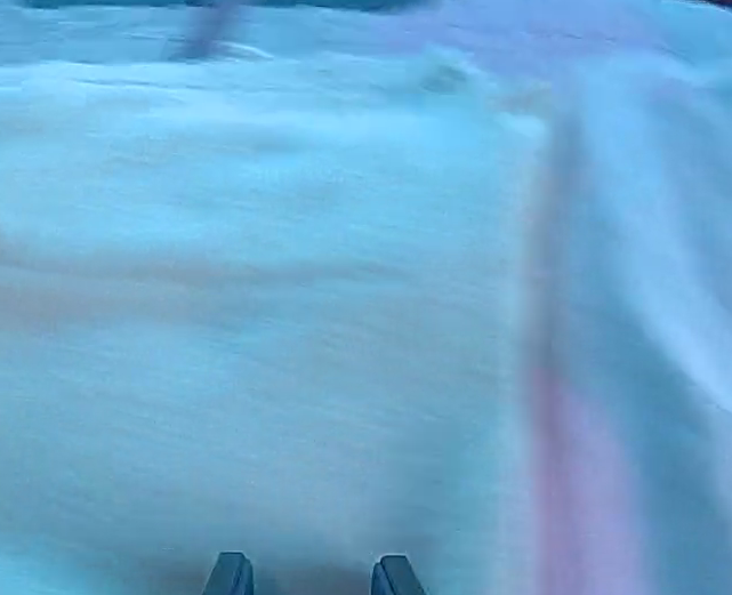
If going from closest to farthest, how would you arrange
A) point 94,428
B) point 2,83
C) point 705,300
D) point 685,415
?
point 94,428
point 685,415
point 705,300
point 2,83

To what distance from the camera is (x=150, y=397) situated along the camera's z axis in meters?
0.196

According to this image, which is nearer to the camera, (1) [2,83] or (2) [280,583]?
(2) [280,583]

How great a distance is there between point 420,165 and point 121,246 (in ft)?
0.340

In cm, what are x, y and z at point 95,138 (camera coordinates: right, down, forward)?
(-9.6, -5.8, 29.3)

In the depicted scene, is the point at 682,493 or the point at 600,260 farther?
the point at 600,260

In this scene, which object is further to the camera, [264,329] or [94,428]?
[264,329]

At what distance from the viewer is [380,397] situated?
0.653 feet

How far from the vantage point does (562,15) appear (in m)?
0.448

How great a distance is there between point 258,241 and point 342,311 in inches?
1.55

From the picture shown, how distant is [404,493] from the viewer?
178 mm

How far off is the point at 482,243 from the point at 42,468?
0.141 m

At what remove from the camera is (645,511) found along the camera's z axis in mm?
185

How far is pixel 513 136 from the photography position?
1.018 feet

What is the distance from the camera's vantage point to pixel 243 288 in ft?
0.749

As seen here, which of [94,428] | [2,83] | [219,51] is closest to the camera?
[94,428]

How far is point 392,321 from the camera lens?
0.719 feet

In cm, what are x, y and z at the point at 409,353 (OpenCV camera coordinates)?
(1.1, 1.4, 21.1)

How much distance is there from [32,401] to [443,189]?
0.145 m

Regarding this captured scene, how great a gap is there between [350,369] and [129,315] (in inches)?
2.42

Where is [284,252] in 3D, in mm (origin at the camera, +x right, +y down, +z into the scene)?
(-23, -13, 241)

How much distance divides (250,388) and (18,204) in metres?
0.115

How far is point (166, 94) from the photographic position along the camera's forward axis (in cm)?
32.5
